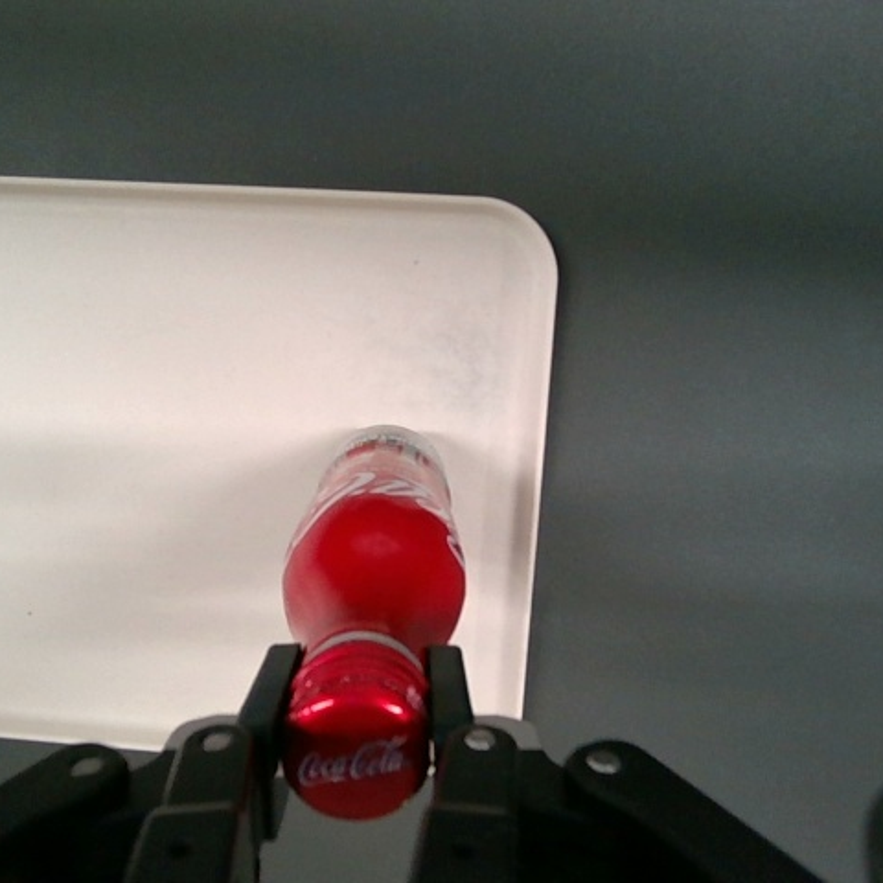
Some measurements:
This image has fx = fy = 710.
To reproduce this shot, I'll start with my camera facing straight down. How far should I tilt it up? 7°
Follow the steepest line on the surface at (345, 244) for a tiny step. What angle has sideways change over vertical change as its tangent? 89°
